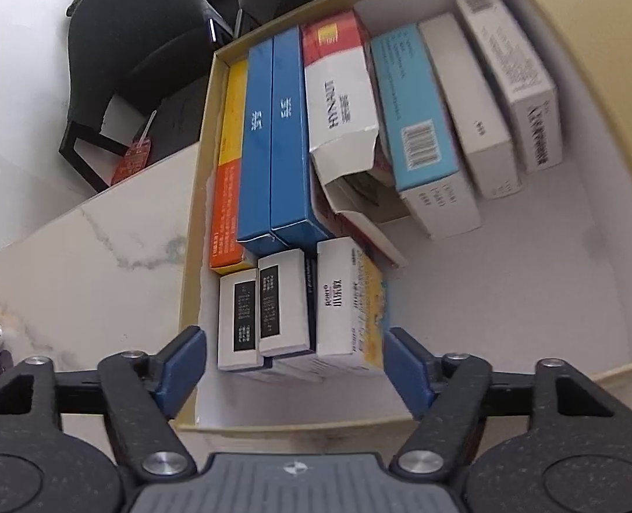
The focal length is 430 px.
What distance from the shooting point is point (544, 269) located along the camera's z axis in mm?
254

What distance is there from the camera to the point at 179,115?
1065 millimetres

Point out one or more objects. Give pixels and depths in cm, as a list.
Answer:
- red-and-white carton [340, 93]: 25.3 cm
- light blue carton [419, 123]: 25.2 cm
- orange-and-yellow carton [230, 181]: 27.9 cm

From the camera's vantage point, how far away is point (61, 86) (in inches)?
38.33

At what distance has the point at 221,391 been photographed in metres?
0.243

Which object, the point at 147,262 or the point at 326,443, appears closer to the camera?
the point at 326,443

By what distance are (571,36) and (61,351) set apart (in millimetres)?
611

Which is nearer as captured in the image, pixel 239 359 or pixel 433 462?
pixel 433 462

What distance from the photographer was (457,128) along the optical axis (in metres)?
0.254

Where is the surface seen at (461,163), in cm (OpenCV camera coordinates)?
(8.8, -5.6, 25.0)

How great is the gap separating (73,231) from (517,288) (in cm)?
54.7

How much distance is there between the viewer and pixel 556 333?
0.777ft

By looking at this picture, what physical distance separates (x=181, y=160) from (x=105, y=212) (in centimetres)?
13.5

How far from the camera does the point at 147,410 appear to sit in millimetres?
72

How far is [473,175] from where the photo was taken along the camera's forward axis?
11.32 inches

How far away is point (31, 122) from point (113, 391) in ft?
3.569

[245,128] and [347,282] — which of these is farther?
[245,128]

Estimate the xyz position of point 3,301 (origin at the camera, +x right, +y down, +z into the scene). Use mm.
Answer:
(-512, 82, 584)
